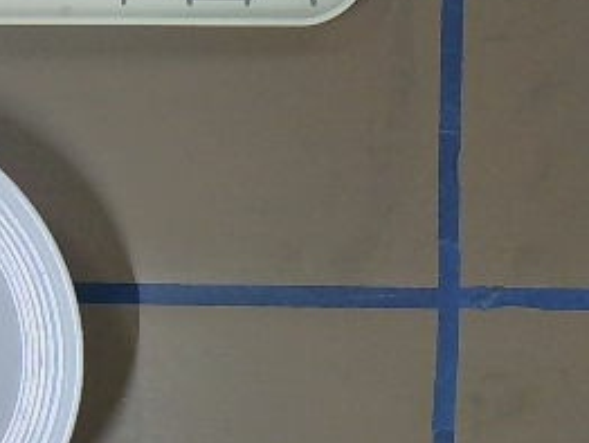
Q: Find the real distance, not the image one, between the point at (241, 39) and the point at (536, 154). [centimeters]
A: approximately 14.6 centimeters
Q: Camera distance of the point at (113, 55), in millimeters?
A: approximately 488 millimeters
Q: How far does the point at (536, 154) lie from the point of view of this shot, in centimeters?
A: approximately 47.5 centimeters
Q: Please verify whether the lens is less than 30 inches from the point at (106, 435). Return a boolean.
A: true
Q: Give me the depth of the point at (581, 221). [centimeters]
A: approximately 47.5 centimeters
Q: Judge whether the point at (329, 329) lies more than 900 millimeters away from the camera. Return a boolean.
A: false
